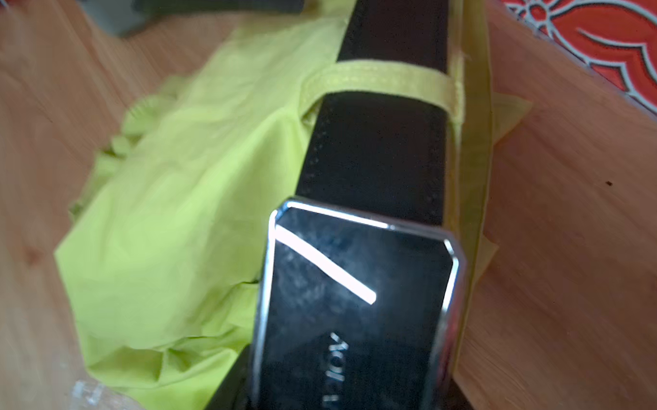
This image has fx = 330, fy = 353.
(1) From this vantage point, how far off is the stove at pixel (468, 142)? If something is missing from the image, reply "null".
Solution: null
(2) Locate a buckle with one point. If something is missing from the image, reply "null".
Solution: (359, 317)
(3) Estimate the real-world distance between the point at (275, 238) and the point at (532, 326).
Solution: Straight line: 11.8 inches.
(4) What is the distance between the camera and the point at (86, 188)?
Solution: Estimated at 13.4 inches.
